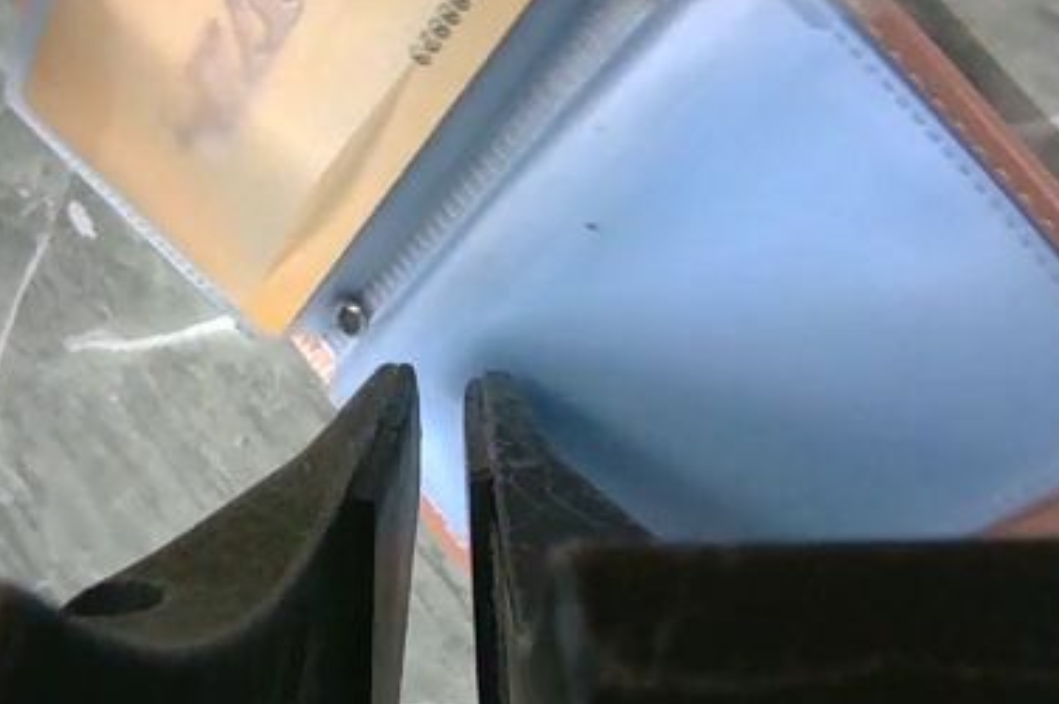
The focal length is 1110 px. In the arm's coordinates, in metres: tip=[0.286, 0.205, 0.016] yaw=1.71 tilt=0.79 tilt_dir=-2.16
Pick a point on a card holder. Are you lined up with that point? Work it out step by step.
Card holder: pixel (674, 178)
Where the gripper would land if it went straight down: (501, 354)
Offset right in the image ≈ 0.028 m
Offset up in the image ≈ 0.033 m
Image right, in the arm's axes = (cos(yaw), sin(yaw)) = (cos(1.71), sin(1.71)) = (-0.139, 0.990)
Image up, in the arm's axes = (-sin(yaw), cos(yaw)) = (-0.990, -0.139)
Move = offset right × image right + offset up × image up = 0.028 × (-0.139, 0.990) + 0.033 × (-0.990, -0.139) = (-0.037, 0.023) m
New position = tip + move = (0.286, 0.205) + (-0.037, 0.023) = (0.249, 0.228) m
Length of the move = √((-0.037)² + 0.023²) = 0.044 m
Lined up (within 0.02 m)? 0.044 ≥ 0.02, so no
